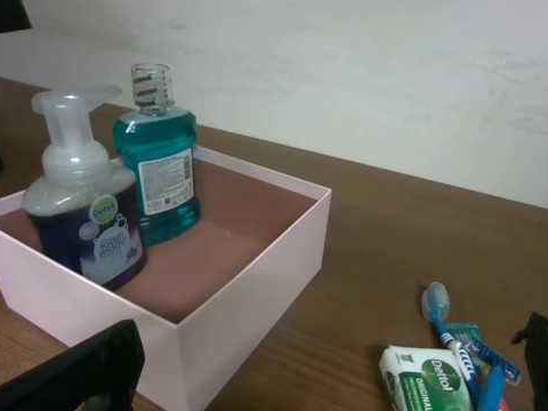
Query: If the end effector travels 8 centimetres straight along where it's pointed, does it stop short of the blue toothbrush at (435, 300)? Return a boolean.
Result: true
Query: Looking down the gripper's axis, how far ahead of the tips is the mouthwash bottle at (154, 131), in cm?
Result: around 24.9 centimetres
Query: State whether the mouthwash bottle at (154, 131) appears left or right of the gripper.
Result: left
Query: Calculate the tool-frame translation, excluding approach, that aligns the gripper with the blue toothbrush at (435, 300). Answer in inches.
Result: right 4.0 inches; down 5.7 inches
